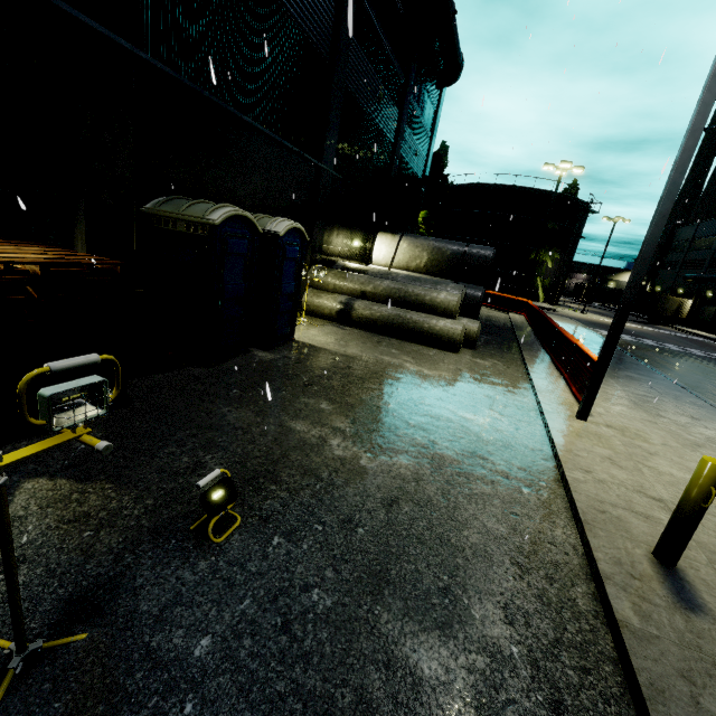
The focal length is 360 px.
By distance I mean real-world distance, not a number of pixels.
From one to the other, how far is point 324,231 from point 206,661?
547 inches

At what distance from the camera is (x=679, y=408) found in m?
9.33

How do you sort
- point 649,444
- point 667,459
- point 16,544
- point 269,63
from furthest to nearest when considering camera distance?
point 269,63 → point 649,444 → point 667,459 → point 16,544

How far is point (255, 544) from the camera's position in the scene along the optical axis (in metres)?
3.22

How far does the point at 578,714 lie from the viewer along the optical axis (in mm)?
2381

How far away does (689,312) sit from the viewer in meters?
50.4

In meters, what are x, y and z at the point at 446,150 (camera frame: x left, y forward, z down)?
(-10.94, 44.03, -25.52)

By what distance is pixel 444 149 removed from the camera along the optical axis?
1736 inches

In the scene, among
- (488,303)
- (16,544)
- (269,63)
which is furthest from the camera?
(488,303)

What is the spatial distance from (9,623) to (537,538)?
14.8 ft

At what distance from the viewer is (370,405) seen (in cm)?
652

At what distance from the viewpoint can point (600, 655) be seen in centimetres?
279

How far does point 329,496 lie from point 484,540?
1711 millimetres

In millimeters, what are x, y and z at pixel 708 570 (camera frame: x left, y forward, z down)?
(-3637, 3713, 2199)

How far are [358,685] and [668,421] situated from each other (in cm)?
923

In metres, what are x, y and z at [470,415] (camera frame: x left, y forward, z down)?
(-2.16, 6.88, 1.11)

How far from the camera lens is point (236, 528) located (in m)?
3.35

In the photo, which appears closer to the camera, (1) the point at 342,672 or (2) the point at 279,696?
(2) the point at 279,696

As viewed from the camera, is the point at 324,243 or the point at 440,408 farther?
the point at 324,243

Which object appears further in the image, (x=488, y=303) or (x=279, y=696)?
(x=488, y=303)

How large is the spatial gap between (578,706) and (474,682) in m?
0.71

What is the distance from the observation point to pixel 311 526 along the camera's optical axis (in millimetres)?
3533

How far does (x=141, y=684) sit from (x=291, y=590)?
105 centimetres
